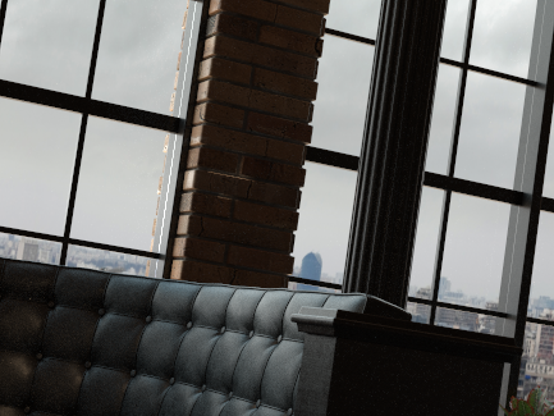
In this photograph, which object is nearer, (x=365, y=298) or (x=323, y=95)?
(x=365, y=298)

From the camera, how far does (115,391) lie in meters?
3.43

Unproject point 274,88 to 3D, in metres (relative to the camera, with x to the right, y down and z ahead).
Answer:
(-0.01, -0.48, 4.60)

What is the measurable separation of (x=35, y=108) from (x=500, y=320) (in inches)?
92.1

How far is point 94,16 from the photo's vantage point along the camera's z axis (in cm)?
448

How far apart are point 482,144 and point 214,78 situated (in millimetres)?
1428

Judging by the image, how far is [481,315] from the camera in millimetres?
5251

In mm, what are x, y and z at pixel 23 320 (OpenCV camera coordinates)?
(-816, 364, 3594)

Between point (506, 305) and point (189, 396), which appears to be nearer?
point (189, 396)

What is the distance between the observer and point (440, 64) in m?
5.21

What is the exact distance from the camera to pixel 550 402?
16.8 ft

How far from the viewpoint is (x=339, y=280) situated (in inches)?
194

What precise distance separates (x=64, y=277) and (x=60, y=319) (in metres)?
0.14

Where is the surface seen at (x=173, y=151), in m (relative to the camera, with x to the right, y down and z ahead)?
(-0.42, -0.23, 4.61)

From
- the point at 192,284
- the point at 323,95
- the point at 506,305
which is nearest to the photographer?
the point at 192,284

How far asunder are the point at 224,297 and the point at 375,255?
504mm

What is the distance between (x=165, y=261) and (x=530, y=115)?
1946 mm

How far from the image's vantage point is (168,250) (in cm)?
450

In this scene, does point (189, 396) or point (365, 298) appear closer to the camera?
point (365, 298)

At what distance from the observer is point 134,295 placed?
139 inches

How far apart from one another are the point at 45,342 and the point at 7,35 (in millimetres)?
1366

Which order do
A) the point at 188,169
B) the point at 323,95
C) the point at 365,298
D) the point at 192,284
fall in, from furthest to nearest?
the point at 323,95 > the point at 188,169 > the point at 192,284 > the point at 365,298

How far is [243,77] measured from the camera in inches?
179
